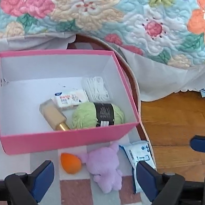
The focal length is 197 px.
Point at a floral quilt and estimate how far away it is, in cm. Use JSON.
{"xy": [91, 1], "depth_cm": 35.2}
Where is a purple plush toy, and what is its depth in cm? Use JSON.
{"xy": [105, 168], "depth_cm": 41.8}
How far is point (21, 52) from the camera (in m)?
0.410
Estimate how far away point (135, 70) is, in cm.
52.1
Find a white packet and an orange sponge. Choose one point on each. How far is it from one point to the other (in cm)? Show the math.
White packet: pixel (70, 98), depth ≈ 49.1 cm
Orange sponge: pixel (69, 162), depth ≈ 40.7 cm
Gap in the image plane ≈ 14.4 cm
Depth gap = 49.1 - 40.7 = 8.4 cm
Total distance = sqrt(gap in the image plane^2 + depth gap^2) = sqrt(14.4^2 + 8.4^2) = 16.7 cm
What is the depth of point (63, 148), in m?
0.446
